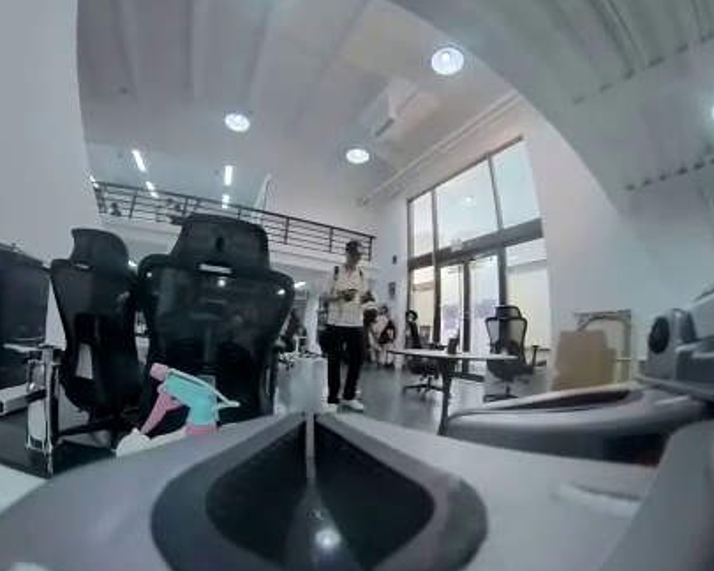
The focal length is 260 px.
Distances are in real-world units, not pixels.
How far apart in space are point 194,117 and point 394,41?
4.645 m

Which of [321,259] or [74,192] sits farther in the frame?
[321,259]

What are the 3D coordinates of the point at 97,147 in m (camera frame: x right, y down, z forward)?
(-6.530, -3.666, 4.389)

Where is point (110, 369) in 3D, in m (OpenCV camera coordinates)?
(-1.053, 0.380, 0.827)

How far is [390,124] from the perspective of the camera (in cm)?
465.4

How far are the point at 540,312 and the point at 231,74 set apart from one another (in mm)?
7104

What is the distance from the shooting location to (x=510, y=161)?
180.30 inches

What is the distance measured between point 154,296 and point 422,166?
6.356m

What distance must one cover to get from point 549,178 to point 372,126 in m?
3.301

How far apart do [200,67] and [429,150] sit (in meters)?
5.042

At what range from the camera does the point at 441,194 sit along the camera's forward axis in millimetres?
6130

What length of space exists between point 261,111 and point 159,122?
258.0 cm

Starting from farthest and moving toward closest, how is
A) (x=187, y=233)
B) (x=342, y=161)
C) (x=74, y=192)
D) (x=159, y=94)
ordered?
1. (x=342, y=161)
2. (x=159, y=94)
3. (x=74, y=192)
4. (x=187, y=233)

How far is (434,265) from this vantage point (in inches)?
239.96

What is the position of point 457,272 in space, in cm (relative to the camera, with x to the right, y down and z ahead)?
(212.6, -27.3, 557.9)

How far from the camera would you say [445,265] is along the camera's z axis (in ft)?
19.243

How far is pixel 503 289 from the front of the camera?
4566 millimetres

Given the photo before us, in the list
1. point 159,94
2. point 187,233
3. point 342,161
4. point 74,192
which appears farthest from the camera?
point 342,161

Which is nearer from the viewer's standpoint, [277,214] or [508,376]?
[508,376]

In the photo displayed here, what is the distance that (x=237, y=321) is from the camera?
809 millimetres

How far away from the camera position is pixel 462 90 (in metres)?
4.145

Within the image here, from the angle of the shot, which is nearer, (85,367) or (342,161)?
(85,367)

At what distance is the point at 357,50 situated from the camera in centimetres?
359.7
